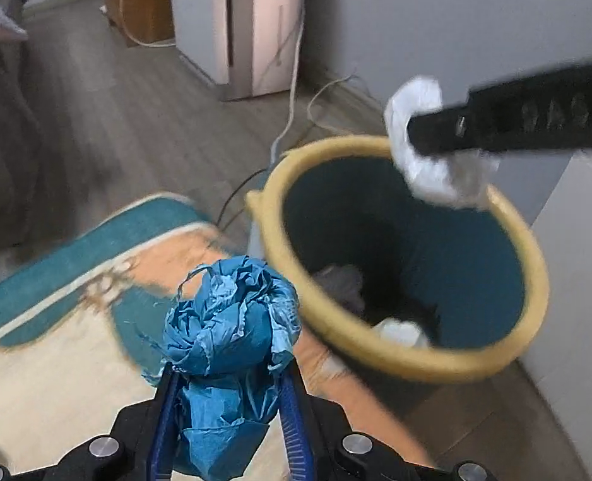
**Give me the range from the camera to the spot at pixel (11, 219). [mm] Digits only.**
573

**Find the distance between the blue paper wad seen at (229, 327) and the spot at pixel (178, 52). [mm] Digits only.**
1291

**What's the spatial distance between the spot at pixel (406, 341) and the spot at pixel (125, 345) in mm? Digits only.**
286

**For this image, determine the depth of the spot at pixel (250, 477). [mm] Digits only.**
192

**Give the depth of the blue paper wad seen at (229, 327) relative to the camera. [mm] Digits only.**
100

